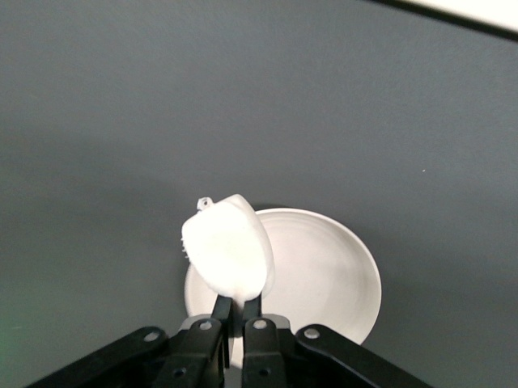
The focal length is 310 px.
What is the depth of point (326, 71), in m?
0.278
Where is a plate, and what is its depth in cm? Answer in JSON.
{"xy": [324, 276], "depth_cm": 32.9}
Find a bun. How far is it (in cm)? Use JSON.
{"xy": [228, 254], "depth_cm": 15.9}
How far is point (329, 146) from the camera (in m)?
0.296
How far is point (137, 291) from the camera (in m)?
0.354
